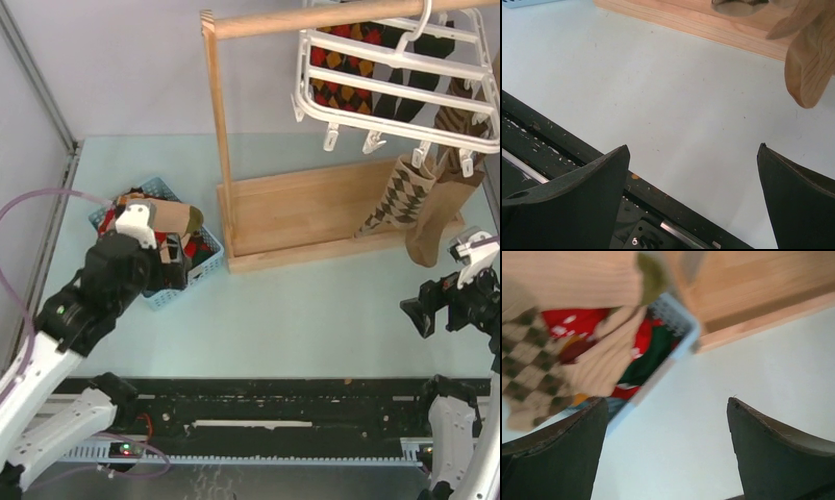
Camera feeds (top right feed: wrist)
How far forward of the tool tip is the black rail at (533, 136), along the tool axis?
The black rail at (533, 136): 6.6 inches.
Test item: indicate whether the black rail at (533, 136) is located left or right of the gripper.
It's left for the black rail at (533, 136).
